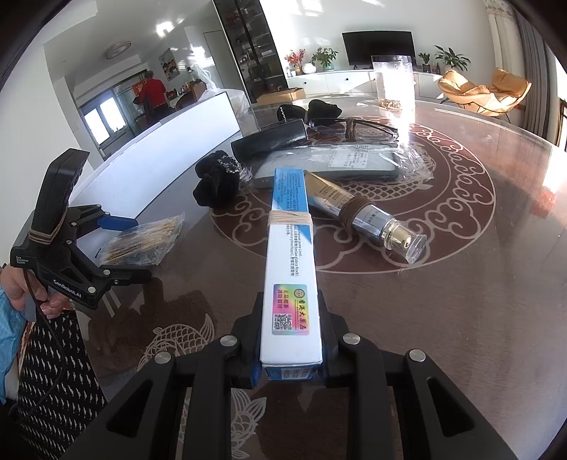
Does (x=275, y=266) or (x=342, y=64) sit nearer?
(x=275, y=266)

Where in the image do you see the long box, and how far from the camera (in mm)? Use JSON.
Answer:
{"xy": [291, 269], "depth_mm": 97}

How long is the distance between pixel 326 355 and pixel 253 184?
20.0cm

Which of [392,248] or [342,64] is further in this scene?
[342,64]

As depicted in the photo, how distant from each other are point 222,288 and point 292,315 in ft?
0.286

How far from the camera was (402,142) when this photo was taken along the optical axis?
0.226 m

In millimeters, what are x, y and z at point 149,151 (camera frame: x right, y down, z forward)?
(-228, -151, 281)

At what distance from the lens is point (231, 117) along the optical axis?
0.414 m

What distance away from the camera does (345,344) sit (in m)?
0.072

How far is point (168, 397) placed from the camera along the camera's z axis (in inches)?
1.84

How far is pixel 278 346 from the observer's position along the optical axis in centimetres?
7.2

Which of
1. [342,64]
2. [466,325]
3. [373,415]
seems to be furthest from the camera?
[342,64]

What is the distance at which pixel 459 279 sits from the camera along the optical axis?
0.112 meters

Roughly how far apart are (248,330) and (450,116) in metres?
0.487

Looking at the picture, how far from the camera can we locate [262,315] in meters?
0.090

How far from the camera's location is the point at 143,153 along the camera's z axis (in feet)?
0.890

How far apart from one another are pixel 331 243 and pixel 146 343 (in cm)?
16.8

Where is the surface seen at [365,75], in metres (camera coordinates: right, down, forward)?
(0.970, -2.124, 1.995)
